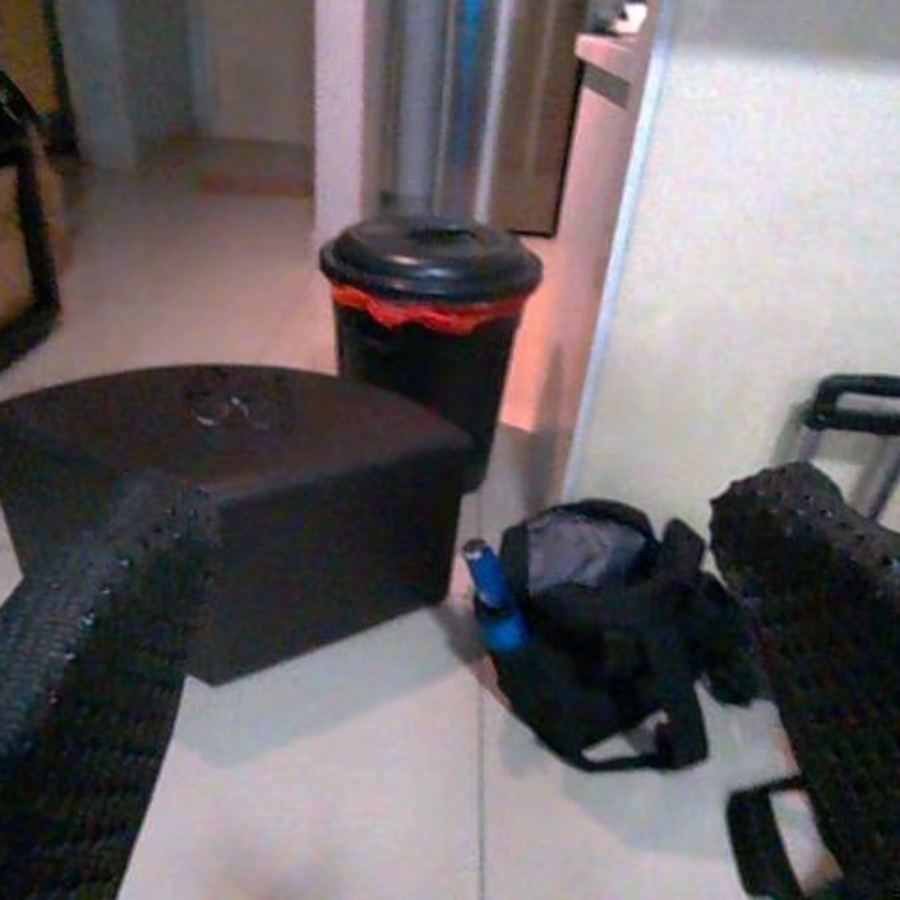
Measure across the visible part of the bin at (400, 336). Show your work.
Real span: about 27.2 cm
Edge pixels: (335, 318), (507, 366)
Span in pixels = sqrt((507 - 335)^2 + (366 - 318)^2) = 179 px
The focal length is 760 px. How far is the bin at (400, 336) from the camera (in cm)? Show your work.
Depth = focal length * real span / span in pixels = 760 * 27.2 / 179 = 115.5 cm
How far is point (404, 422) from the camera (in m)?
0.938
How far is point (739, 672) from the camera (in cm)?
97.0
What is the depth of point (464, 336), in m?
1.094
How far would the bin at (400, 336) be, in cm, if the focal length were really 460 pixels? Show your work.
Depth = focal length * real span / span in pixels = 460 * 27.2 / 179 = 69.9 cm
